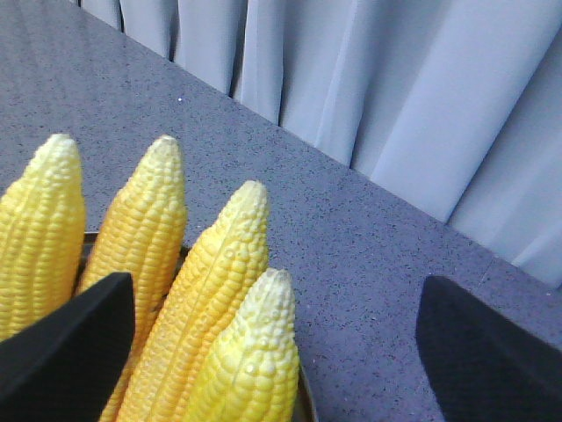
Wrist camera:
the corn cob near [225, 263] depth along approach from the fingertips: 3.2 in
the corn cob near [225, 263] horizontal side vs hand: Left
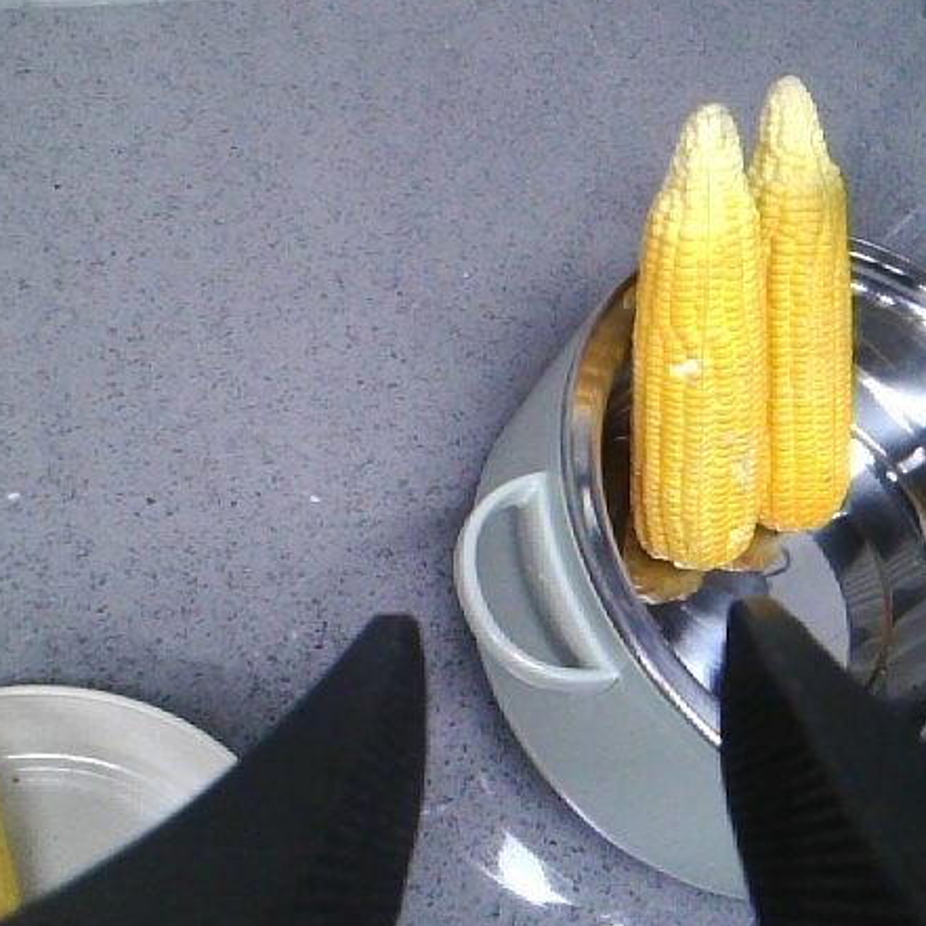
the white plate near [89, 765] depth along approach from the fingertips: 7.4 in
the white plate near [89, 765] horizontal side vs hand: Left
